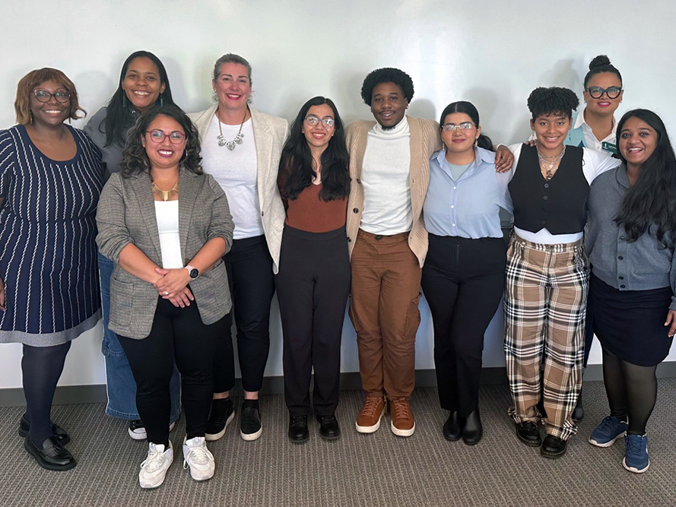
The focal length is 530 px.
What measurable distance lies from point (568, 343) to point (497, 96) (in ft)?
4.69

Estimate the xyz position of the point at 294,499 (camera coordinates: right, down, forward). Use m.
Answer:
(-0.18, 1.05, 2.25)

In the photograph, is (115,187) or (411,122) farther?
(411,122)

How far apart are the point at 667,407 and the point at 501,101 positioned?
199cm

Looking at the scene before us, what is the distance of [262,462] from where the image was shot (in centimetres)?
250

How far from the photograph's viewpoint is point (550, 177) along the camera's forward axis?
2.39 meters

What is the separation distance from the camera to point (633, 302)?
7.76 feet

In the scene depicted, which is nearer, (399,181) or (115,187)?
(115,187)

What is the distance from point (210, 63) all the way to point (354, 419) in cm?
208

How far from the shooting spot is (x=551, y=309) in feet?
8.26

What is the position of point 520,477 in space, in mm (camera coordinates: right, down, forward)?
(825, 1015, 2397)

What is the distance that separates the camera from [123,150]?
2365 mm

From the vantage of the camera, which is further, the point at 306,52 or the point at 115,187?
the point at 306,52

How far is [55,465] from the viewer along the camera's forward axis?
2425 millimetres

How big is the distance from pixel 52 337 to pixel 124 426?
759 millimetres

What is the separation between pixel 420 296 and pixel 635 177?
3.88 ft

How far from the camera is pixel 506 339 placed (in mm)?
2651

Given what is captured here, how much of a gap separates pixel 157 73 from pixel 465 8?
1688mm

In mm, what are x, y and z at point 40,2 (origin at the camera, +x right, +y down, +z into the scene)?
(-1499, -1265, 2652)

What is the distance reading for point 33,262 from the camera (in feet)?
7.35

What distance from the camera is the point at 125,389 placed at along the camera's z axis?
2.67 m
